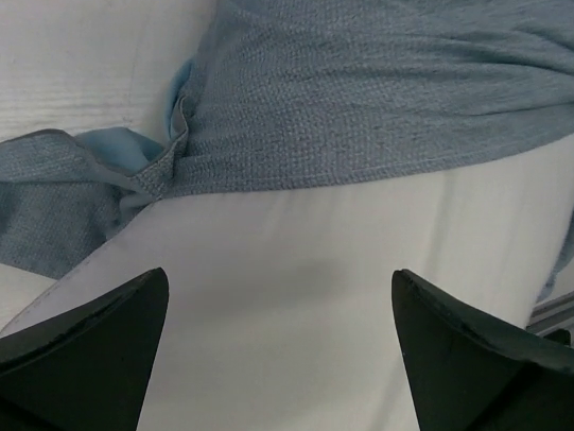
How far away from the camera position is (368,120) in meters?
0.23

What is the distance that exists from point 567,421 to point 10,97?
340mm

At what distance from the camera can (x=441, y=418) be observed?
9.9 centimetres

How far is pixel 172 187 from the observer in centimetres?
26.4

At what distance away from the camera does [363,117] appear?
22.8 cm

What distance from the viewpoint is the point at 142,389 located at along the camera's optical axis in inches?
4.91

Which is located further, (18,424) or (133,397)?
(133,397)

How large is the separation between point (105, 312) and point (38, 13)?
0.27 meters

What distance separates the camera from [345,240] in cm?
25.2

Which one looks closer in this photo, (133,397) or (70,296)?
(133,397)

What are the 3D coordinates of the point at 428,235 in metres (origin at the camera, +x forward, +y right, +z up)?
(0.258, 0.088, -0.012)

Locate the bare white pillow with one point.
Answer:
(329, 288)

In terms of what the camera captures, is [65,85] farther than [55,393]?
Yes

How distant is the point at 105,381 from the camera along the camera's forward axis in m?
0.10

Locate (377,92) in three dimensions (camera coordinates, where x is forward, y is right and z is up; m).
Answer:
(0.226, 0.049, 0.066)

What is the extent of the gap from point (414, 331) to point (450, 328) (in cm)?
3.1

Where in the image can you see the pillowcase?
(382, 86)

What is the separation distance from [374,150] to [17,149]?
9.35 inches

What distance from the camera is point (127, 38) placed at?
31.0 centimetres
